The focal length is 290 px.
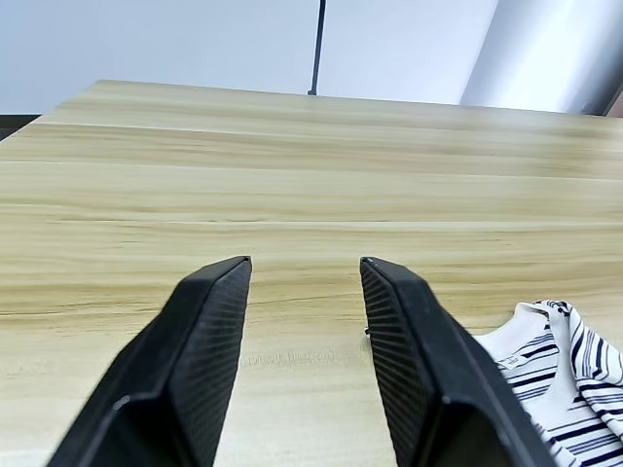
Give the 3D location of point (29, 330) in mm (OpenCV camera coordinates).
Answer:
(-206, 58, 212)

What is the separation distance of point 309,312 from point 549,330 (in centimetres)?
20.3

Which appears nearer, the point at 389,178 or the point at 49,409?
the point at 49,409

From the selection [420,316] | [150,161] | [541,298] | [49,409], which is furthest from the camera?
[150,161]

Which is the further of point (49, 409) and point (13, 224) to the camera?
point (13, 224)

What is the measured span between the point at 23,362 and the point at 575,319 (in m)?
0.422

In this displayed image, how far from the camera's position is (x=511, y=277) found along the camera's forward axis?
0.307 m

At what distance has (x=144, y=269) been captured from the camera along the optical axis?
0.266 meters

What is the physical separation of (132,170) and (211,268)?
388 millimetres

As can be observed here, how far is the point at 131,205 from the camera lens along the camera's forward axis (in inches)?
13.19

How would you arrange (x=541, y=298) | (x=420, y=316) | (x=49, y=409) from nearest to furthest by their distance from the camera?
(x=420, y=316) → (x=49, y=409) → (x=541, y=298)

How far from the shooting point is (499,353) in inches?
9.16

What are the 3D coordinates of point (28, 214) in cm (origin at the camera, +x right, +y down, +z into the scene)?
(-29.9, -3.7, 30.7)

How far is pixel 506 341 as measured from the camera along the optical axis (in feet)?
0.794

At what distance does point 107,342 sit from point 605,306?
0.439m

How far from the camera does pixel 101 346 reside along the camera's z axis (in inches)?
8.22

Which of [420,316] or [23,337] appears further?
[23,337]

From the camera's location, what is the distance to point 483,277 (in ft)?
0.994

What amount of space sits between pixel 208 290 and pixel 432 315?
2.00 inches

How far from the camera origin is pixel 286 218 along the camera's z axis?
347mm

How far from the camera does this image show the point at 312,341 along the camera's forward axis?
0.230 m

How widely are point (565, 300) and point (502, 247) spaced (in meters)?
0.082

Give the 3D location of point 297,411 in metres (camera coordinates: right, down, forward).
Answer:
(-0.011, 0.104, 0.190)
